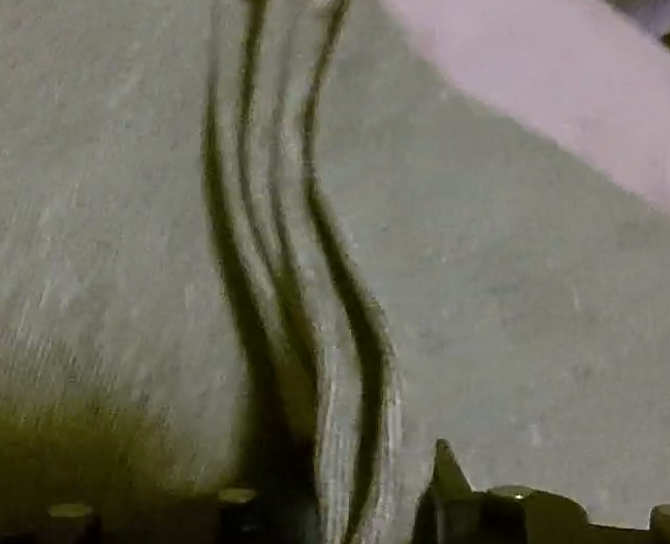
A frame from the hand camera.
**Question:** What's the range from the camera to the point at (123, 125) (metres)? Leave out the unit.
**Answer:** 0.167

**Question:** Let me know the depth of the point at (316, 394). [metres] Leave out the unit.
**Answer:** 0.148

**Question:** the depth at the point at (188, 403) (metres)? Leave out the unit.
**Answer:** 0.147

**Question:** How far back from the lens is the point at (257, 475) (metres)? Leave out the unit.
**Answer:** 0.144

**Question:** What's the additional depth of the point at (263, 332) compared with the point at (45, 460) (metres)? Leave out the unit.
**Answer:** 0.028

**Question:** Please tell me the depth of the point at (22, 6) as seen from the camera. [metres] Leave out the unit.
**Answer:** 0.158

